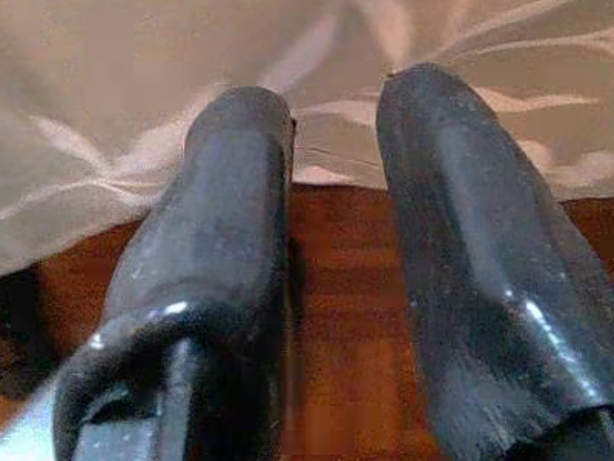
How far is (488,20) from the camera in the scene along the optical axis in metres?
0.125

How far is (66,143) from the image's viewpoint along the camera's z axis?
15.1 centimetres

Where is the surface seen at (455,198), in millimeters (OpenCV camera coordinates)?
(16, -3, 65)

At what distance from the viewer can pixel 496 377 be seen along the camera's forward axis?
6.1 centimetres

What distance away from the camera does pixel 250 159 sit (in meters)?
0.069

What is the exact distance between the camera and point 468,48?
13.3 cm

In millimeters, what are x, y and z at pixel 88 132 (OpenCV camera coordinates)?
(-52, -23, 147)

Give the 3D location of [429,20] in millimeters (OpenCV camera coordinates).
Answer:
(25, -43, 124)

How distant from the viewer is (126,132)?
145 mm

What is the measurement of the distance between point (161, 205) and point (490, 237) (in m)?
0.035

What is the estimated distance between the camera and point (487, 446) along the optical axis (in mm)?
63

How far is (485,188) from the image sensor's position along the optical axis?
0.213 feet

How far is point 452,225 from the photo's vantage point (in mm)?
65
